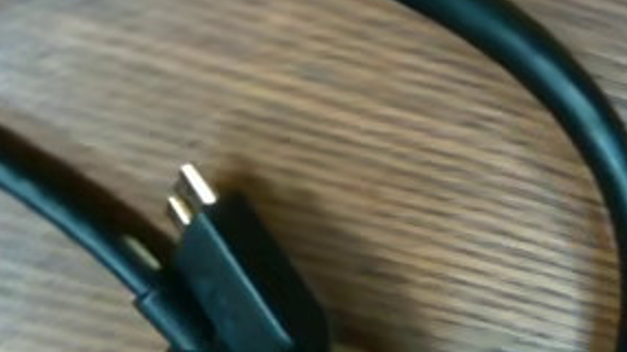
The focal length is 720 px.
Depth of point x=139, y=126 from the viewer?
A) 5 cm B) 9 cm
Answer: B)
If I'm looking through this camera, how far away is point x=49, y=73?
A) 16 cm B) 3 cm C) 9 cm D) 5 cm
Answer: C)
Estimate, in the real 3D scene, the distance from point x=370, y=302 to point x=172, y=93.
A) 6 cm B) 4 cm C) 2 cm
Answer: B)
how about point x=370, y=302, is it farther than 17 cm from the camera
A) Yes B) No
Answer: B)
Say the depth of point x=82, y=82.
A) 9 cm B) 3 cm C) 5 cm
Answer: A)
